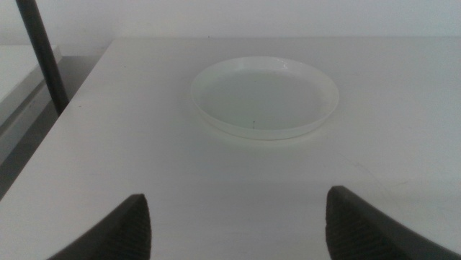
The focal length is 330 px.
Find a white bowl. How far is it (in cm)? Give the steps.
Location: (266, 97)
Endpoints: (191, 98), (338, 98)
Span in pixels = 338 - 191 = 147 px
Actual span: about 17.8 cm
Distance = focal length * actual span / span in pixels = 330 * 17.8 / 147 = 40.0 cm
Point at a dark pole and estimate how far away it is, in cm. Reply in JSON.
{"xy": [43, 53], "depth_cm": 37.6}
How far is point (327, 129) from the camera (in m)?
0.37
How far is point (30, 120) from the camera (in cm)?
47.5
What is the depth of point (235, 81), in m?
0.46
